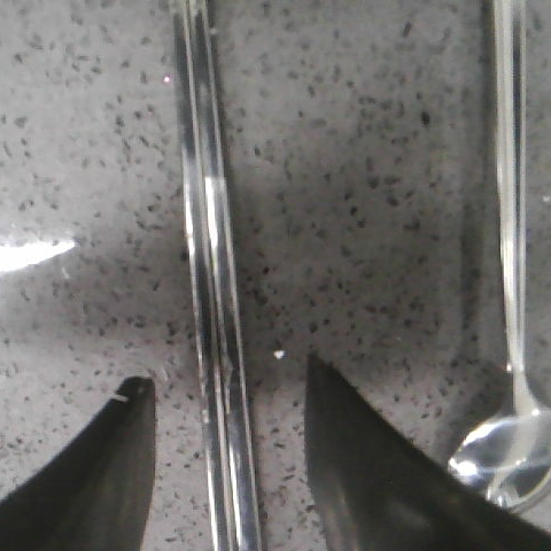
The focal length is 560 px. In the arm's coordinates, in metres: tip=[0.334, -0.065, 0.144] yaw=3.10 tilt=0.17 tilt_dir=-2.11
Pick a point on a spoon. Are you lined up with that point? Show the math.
Spoon: pixel (511, 459)
Spot straight below the gripper: (226, 360)
Error right in the image ≈ 0.077 m
Error up in the image ≈ -0.033 m
Image right, in the arm's axes = (cos(yaw), sin(yaw)) = (cos(3.10), sin(3.10)) = (-0.999, 0.042)
Image up, in the arm's axes = (-sin(yaw), cos(yaw)) = (-0.042, -0.999)
Move = error right · image right + error up · image up = 0.077 · (-0.999, 0.042) + (-0.033) · (-0.042, -0.999) = (-0.076, 0.036) m
Goal = tip + move = (0.334, -0.065) + (-0.076, 0.036) = (0.258, -0.029) m
Distance to move = √((-0.076)² + 0.036²) = 0.084 m
Lined up (within 0.02 m)? 0.084 ≥ 0.02, so no
